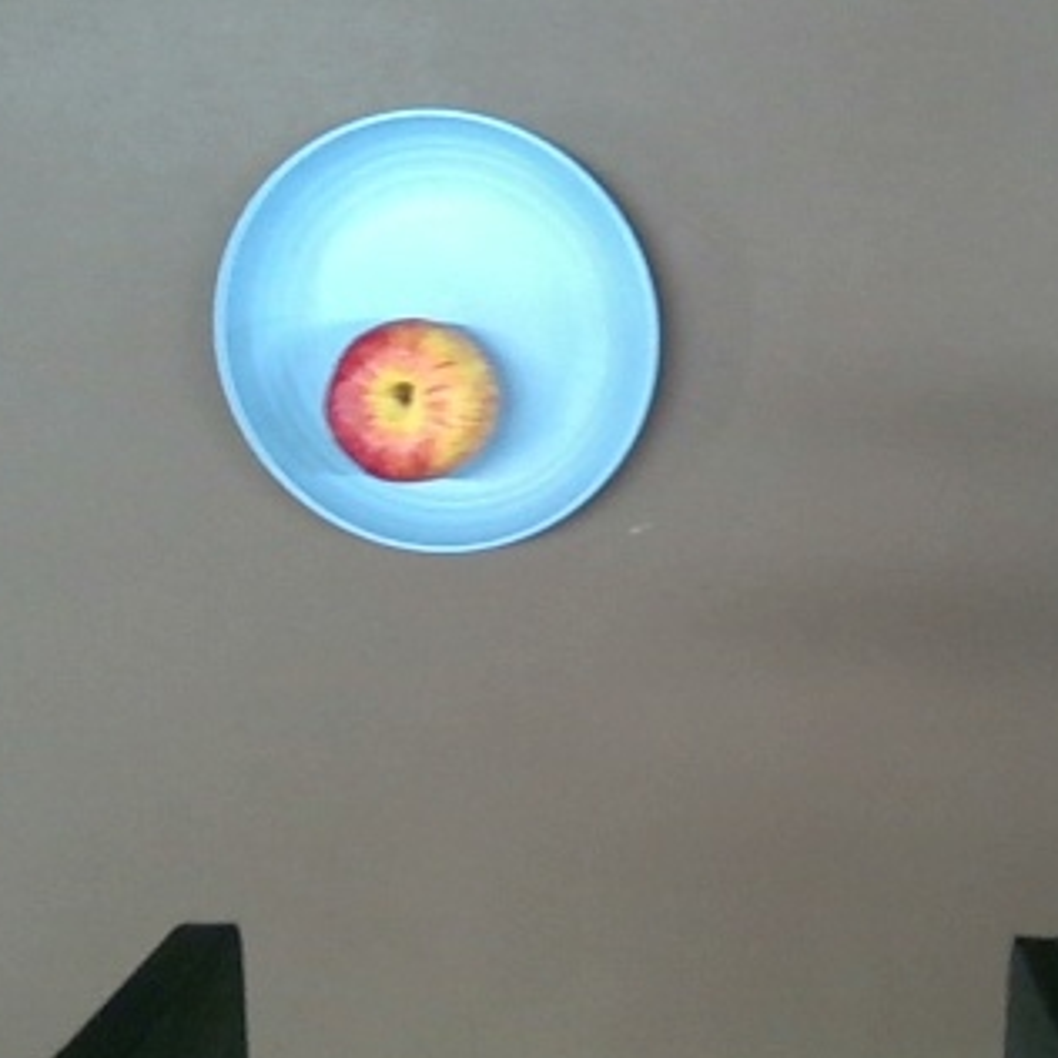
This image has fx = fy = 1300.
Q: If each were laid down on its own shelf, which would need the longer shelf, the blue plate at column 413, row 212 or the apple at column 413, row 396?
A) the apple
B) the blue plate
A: B
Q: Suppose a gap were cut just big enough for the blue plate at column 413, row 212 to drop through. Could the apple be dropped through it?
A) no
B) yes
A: B
